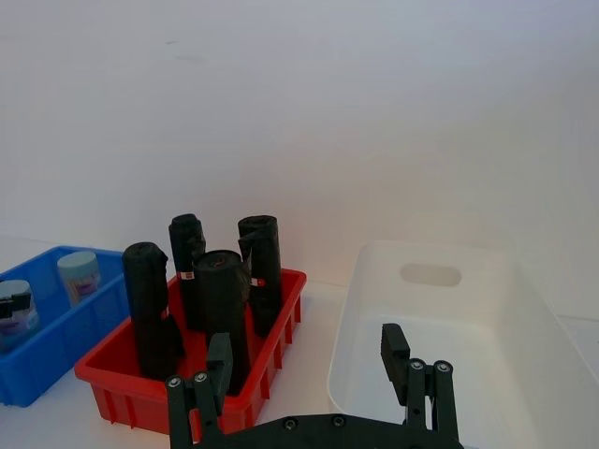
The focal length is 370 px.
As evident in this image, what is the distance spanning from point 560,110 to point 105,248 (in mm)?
783

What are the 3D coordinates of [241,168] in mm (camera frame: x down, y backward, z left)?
(-89, -586, 89)

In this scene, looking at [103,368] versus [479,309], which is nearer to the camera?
[103,368]

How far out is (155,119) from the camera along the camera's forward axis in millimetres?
593

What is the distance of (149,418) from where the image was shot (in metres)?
0.357

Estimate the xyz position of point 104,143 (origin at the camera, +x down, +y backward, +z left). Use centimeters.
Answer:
(-14.2, -63.9, 33.8)

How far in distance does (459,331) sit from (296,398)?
0.780 feet

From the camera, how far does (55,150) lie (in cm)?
67.4

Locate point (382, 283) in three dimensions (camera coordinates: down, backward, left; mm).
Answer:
(82, -512, -117)

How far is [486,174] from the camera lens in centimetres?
48.5

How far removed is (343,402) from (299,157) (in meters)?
0.336

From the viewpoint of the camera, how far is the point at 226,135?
0.571 metres

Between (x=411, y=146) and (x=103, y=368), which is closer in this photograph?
(x=103, y=368)

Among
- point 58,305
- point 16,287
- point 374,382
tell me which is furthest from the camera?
point 58,305

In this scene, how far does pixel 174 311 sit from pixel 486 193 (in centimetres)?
44.9

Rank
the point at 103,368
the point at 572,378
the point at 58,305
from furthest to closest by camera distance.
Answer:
the point at 58,305 → the point at 103,368 → the point at 572,378

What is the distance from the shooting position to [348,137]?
51.9cm

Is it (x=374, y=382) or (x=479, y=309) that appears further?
(x=479, y=309)

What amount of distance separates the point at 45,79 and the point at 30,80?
3.2 centimetres

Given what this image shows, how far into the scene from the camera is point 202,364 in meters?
0.453

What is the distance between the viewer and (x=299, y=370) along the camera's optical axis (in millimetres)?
442

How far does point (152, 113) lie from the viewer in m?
0.592

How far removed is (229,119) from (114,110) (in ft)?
0.685
